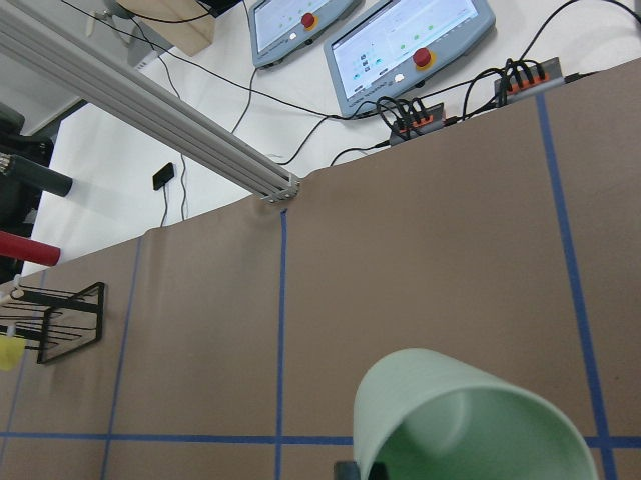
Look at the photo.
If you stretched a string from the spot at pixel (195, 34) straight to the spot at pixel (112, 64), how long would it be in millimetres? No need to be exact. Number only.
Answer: 794
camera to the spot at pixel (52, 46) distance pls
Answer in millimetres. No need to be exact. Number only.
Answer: 467
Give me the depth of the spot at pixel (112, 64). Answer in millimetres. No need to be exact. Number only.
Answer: 517
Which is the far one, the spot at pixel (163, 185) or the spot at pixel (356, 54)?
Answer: spot at pixel (163, 185)
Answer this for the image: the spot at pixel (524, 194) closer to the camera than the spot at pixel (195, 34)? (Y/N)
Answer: Y
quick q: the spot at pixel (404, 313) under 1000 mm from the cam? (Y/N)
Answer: Y
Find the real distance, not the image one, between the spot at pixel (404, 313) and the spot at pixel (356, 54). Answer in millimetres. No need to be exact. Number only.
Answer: 547
